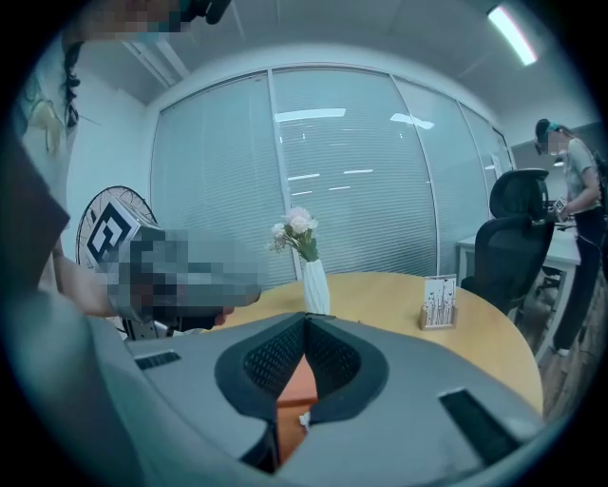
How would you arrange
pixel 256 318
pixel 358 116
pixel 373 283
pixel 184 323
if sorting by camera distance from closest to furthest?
pixel 184 323 → pixel 256 318 → pixel 373 283 → pixel 358 116

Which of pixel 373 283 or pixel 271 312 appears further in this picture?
pixel 373 283

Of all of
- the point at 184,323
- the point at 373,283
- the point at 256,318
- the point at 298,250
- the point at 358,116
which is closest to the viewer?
the point at 184,323

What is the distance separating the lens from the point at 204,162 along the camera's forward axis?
0.845m

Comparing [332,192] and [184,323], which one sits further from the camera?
[332,192]

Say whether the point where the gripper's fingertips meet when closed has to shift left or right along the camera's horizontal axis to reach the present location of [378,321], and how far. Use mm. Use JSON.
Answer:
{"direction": "right", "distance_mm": 244}

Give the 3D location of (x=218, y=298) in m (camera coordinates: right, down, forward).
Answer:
(-0.081, 0.054, 0.119)

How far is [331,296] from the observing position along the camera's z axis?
2.022 feet

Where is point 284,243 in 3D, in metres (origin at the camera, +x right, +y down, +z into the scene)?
(-0.058, 0.010, 0.430)

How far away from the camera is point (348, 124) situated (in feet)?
2.792

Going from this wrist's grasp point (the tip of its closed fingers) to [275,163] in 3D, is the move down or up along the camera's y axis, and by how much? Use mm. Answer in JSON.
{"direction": "up", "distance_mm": 560}

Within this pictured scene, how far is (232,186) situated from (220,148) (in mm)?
323

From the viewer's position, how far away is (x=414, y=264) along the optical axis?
3.098 ft

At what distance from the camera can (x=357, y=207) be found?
899mm

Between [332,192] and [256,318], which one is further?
[332,192]

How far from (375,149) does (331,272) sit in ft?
3.052

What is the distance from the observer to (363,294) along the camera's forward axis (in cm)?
57.5

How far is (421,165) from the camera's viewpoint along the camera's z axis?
882 mm

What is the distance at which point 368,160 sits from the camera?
0.875 meters

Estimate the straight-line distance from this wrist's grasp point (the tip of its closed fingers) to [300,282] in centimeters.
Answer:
76.2

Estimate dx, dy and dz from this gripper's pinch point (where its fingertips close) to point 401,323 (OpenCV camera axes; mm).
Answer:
(300, 196, 240)

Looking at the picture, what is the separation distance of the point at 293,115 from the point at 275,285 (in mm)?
1206

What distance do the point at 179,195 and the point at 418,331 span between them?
1.495m

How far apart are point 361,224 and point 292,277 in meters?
0.577

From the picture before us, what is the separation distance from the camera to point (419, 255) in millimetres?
940

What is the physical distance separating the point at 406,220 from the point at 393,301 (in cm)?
71.6

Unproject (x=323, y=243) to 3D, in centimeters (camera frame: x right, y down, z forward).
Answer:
(12.7, 1.5, 90.8)
